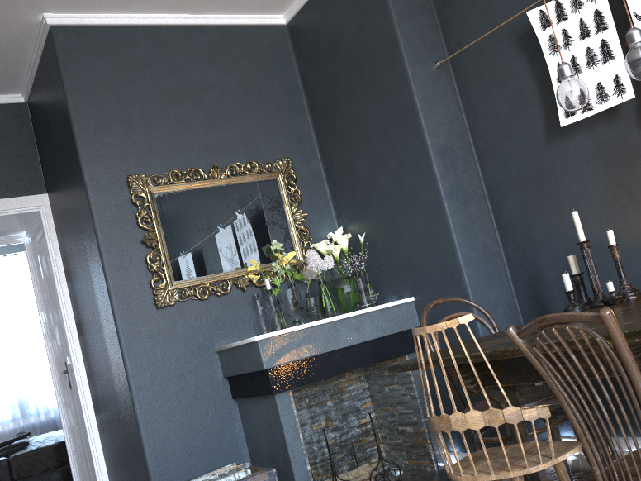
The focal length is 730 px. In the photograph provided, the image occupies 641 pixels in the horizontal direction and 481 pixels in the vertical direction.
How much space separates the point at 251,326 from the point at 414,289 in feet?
3.22

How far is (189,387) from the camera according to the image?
4093 mm

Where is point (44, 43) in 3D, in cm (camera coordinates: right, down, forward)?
(-162, -116, 439)

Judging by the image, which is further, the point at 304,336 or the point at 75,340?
the point at 75,340

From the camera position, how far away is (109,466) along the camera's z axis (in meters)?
4.75

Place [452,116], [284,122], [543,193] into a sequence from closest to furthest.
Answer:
[543,193], [452,116], [284,122]

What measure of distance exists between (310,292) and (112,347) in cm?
120

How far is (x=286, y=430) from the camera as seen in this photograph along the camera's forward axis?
12.1 feet

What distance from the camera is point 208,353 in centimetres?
418

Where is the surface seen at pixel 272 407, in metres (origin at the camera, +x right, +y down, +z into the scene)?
(-0.25, 0.86, 3.77)

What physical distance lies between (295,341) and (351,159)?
4.21ft

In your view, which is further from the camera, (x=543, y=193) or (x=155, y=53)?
(x=155, y=53)

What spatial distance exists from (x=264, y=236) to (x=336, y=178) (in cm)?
61

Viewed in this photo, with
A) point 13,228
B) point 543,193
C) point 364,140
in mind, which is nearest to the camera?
point 543,193

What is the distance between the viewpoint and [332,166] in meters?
4.70

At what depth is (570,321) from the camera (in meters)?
1.60

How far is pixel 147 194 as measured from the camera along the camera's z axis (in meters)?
4.20

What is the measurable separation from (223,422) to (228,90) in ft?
6.61

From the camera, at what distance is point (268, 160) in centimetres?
463

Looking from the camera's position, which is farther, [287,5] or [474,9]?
[287,5]

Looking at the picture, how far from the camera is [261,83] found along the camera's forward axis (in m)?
4.74

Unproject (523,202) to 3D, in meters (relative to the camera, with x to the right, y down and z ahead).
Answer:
(1.04, -0.20, 3.71)

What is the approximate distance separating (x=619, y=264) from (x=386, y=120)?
165 centimetres
